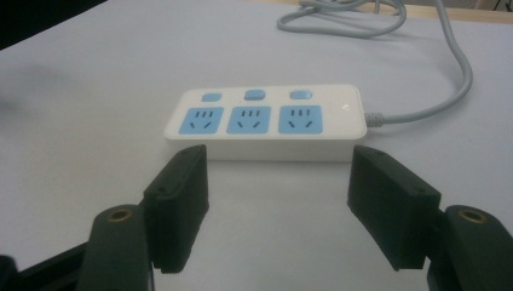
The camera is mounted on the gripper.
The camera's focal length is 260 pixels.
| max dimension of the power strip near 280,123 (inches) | 6.4 |
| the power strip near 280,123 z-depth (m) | 0.211 |
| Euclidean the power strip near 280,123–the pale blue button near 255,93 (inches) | 1.7 |
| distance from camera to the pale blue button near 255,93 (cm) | 23.8 |
